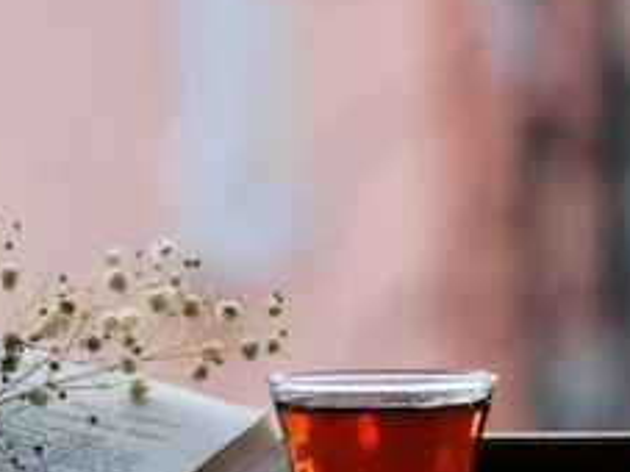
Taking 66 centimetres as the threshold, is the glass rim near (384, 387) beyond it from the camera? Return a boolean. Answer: True
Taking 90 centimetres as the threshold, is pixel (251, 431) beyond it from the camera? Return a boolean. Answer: True
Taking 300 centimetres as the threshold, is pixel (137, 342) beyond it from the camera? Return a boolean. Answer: False
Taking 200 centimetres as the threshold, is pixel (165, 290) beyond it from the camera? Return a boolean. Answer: False
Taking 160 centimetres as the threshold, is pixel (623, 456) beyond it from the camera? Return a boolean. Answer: False
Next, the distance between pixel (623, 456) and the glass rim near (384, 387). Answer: Roughly 20.2 centimetres.
